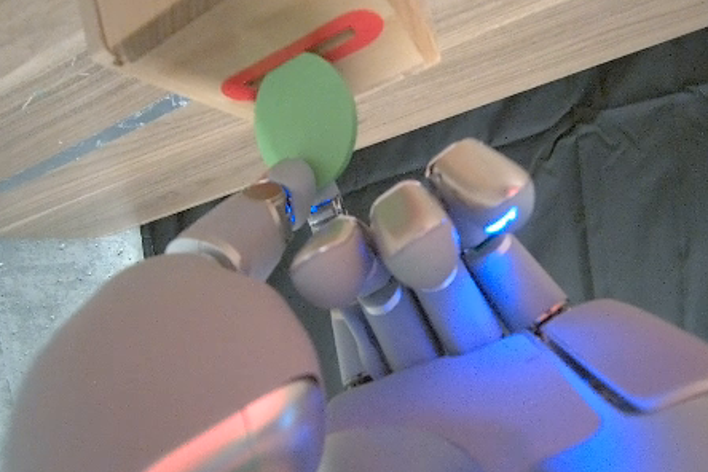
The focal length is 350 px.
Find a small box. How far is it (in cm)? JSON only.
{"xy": [196, 31], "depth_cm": 10.0}
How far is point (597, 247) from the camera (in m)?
0.465
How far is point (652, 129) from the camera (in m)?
0.433
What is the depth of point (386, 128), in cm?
47.0
